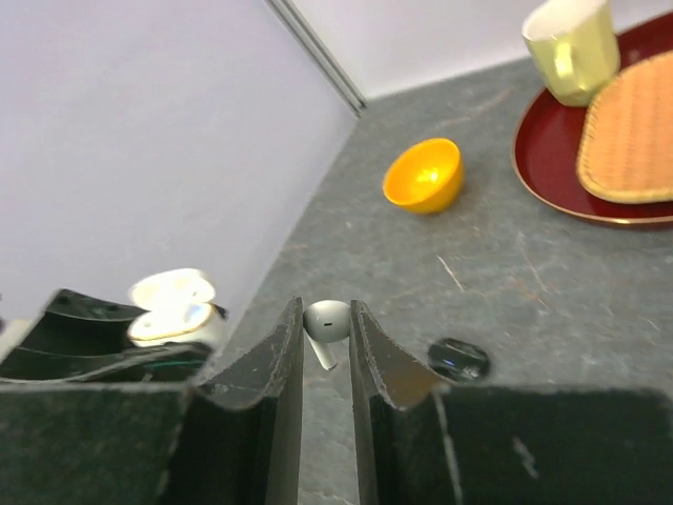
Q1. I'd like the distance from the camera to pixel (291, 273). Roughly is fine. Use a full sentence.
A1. Pixel (291, 273) has a depth from the camera of 0.71m.

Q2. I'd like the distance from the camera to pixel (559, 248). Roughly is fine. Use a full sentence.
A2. Pixel (559, 248) has a depth from the camera of 0.42m.

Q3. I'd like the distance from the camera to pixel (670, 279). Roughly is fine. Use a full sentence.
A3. Pixel (670, 279) has a depth from the camera of 0.34m.

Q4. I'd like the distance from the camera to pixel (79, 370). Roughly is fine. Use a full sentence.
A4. Pixel (79, 370) has a depth from the camera of 0.23m.

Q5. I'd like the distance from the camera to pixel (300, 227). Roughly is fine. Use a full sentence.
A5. Pixel (300, 227) has a depth from the camera of 0.78m.

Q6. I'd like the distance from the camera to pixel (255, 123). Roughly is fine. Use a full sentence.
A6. Pixel (255, 123) has a depth from the camera of 0.81m.

